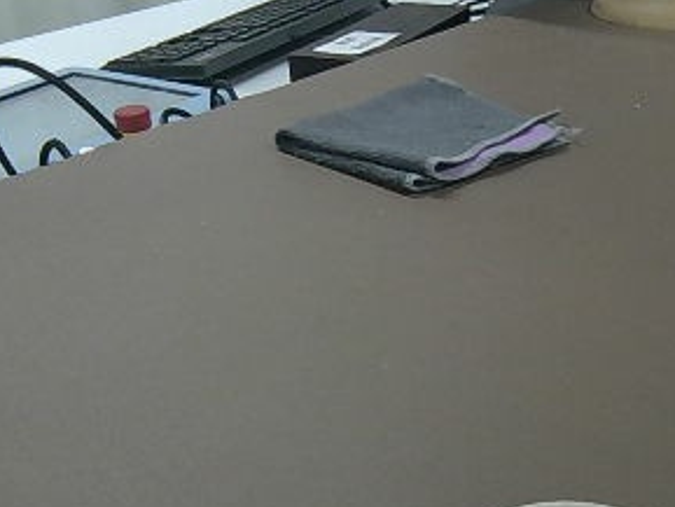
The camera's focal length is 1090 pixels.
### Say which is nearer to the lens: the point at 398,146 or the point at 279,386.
the point at 279,386

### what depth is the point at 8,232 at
roughly 540 mm

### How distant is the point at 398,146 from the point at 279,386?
roughly 231 mm

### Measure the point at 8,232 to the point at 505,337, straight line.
roughly 259 mm

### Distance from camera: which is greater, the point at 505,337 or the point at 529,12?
the point at 529,12

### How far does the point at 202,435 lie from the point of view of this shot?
roughly 364 mm

